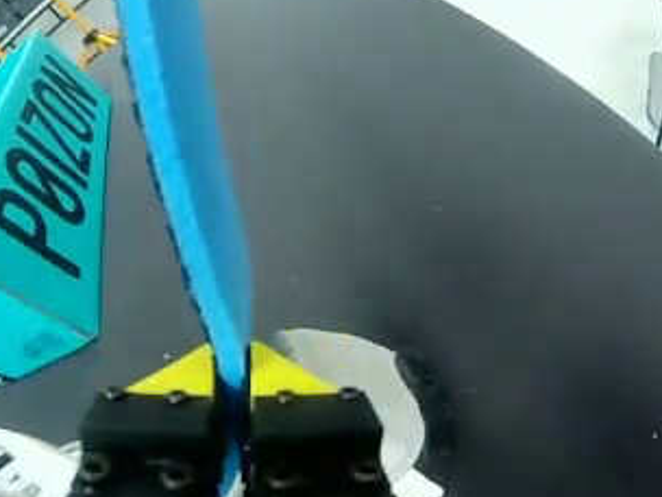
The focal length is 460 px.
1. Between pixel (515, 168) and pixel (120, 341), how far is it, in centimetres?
Around 31.6 centimetres.
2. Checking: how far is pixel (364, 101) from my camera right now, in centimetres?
Roughly 36.2 centimetres.
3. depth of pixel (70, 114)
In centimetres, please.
45.9 centimetres, roughly.
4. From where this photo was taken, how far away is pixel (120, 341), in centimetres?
Depth: 33.7 centimetres.
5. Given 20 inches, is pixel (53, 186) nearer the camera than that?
Yep
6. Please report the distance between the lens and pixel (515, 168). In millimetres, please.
Looks like 275 millimetres.
